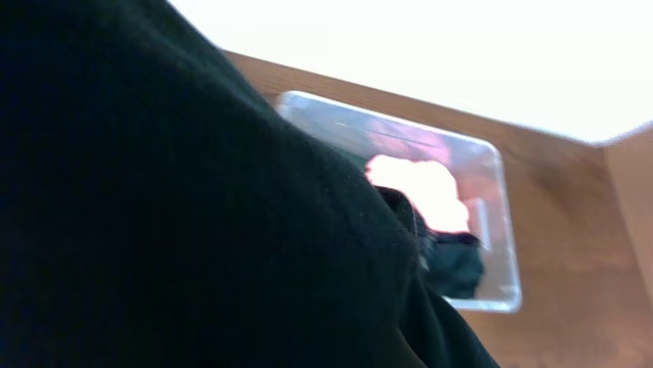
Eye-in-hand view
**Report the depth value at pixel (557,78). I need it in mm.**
~673 mm

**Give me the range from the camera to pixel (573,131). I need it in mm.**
~873 mm

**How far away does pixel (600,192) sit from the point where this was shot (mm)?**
~870 mm

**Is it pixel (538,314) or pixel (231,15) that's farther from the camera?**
pixel (538,314)

